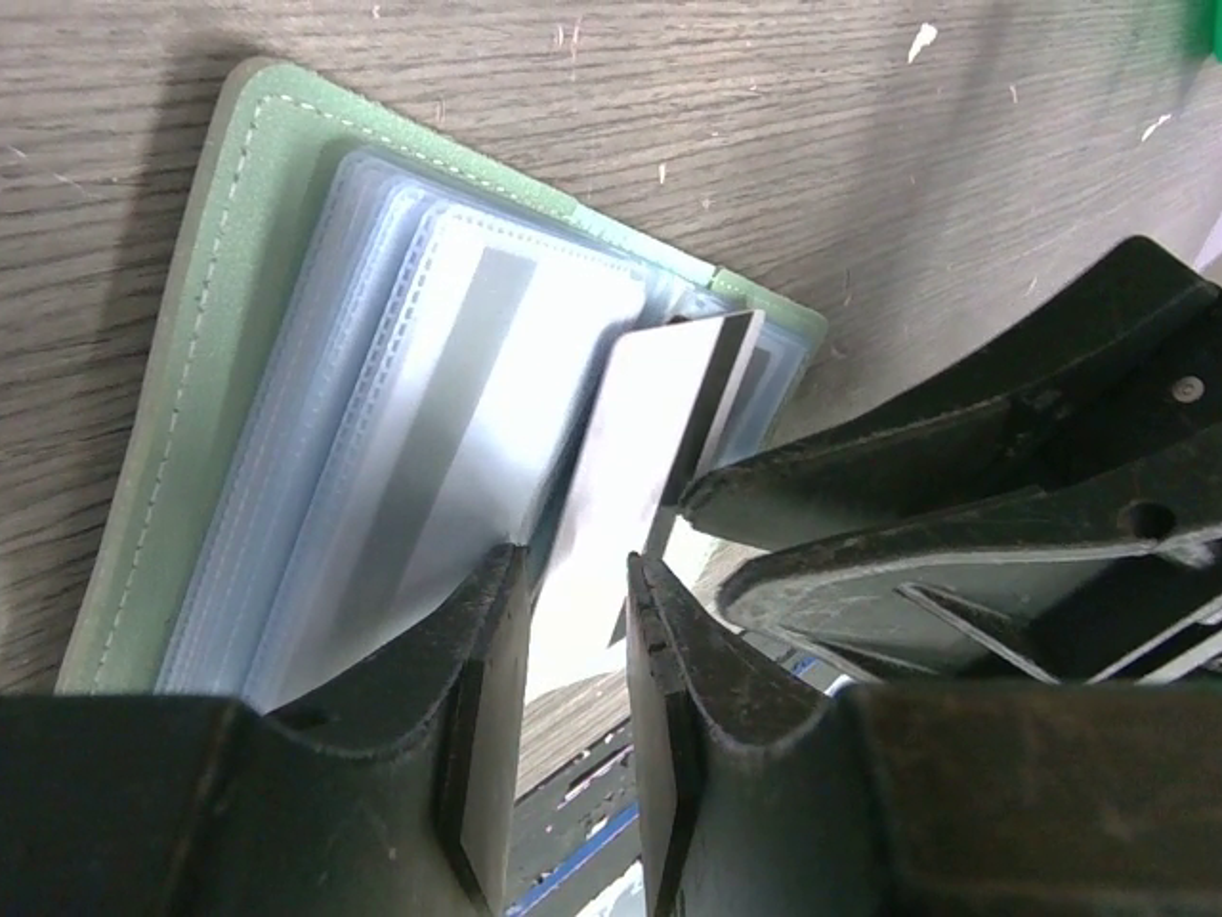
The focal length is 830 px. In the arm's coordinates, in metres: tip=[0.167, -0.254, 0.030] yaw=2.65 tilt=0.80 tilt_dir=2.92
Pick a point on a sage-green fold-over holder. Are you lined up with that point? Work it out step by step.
Sage-green fold-over holder: at (291, 123)
Where the gripper would land, going straight down: (542, 540)
Error right in the picture: about -0.030 m
Error up in the picture: about 0.081 m
Picture right, in the arm's axes = (cos(yaw), sin(yaw)) = (cos(2.65), sin(2.65)) = (-0.882, 0.472)
Picture up, in the arm's axes = (-sin(yaw), cos(yaw)) = (-0.472, -0.882)
Move = error right * picture right + error up * picture up = -0.030 * (-0.882, 0.472) + 0.081 * (-0.472, -0.882) = (-0.012, -0.086) m
Target = tip + move = (0.167, -0.254) + (-0.012, -0.086) = (0.155, -0.340) m
Distance to move = sqrt((-0.012)^2 + (-0.086)^2) = 0.087 m
Lined up (within 0.02 m)? 0.087 >= 0.02, so no
